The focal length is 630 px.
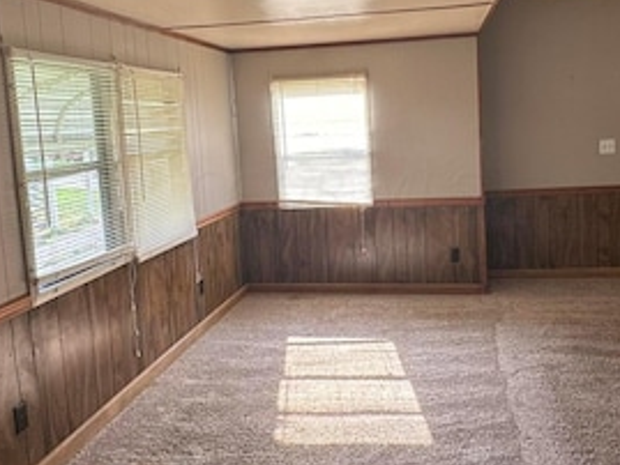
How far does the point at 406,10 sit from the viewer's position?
11.9 feet

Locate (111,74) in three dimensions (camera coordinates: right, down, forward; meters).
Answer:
(-1.02, -0.83, 3.28)

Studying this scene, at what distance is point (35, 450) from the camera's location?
8.97 ft

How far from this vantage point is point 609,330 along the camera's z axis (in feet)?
13.0

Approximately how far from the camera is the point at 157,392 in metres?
3.53

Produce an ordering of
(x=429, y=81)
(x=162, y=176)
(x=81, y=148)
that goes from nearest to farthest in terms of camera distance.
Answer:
(x=81, y=148)
(x=162, y=176)
(x=429, y=81)

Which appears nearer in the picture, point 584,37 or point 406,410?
point 406,410

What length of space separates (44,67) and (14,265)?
0.87 meters

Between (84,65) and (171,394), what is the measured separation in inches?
69.2

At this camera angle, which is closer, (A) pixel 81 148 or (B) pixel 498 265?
(A) pixel 81 148

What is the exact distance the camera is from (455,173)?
4.93 metres

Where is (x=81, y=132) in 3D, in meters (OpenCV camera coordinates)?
(-1.10, -0.50, 3.08)

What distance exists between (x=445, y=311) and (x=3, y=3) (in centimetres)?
334

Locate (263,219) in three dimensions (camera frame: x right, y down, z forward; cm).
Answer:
(-37, -13, 530)

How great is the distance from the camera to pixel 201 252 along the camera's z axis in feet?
14.7

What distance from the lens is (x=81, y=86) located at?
120 inches

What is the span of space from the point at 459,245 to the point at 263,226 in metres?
1.61

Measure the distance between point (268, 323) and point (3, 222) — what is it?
7.47ft

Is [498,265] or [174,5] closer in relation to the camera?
[174,5]

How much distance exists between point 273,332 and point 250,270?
1158 millimetres

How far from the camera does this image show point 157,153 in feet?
12.5

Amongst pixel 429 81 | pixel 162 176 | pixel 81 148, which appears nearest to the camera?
pixel 81 148

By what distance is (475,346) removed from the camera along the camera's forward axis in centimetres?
387
